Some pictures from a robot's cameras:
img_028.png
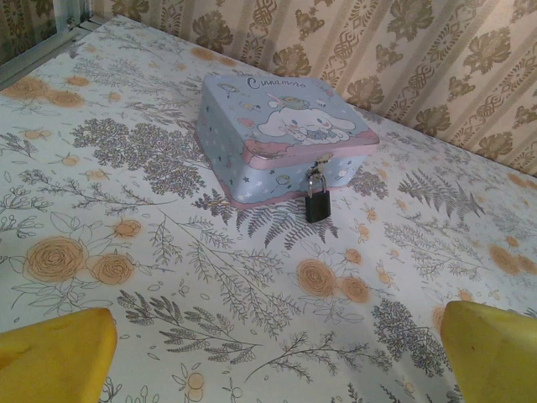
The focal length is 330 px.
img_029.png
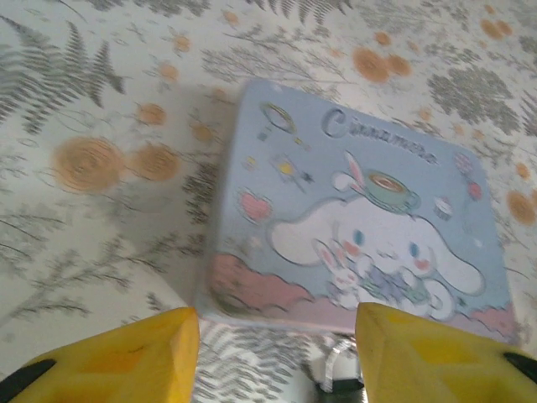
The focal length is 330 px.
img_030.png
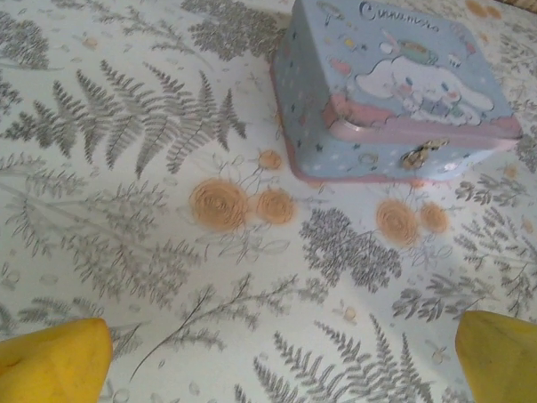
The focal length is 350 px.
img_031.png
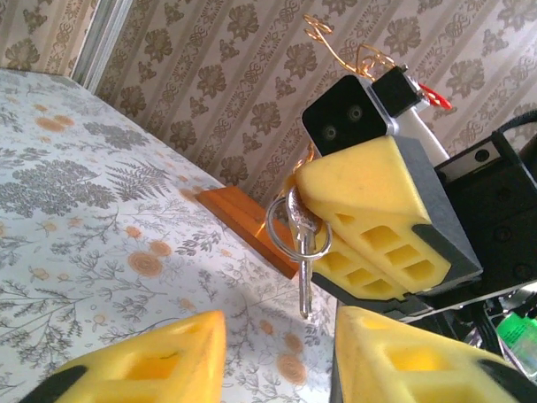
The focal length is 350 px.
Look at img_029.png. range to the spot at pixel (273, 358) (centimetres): 20.1
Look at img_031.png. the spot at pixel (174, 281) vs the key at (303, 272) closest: key at (303, 272)
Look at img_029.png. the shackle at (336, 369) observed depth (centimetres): 21.2
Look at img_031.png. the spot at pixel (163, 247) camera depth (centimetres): 43.9
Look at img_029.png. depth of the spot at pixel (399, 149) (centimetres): 19.9
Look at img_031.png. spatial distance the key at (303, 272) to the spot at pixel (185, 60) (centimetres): 72.0
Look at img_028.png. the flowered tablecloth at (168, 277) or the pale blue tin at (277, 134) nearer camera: flowered tablecloth
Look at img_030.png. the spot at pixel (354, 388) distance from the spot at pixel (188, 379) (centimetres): 10.4
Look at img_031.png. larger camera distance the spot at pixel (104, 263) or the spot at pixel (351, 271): spot at pixel (104, 263)
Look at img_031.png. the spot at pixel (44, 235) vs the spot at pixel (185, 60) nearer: spot at pixel (44, 235)
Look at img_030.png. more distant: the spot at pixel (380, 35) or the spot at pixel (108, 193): spot at pixel (380, 35)
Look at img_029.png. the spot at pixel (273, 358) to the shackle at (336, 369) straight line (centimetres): 4.4
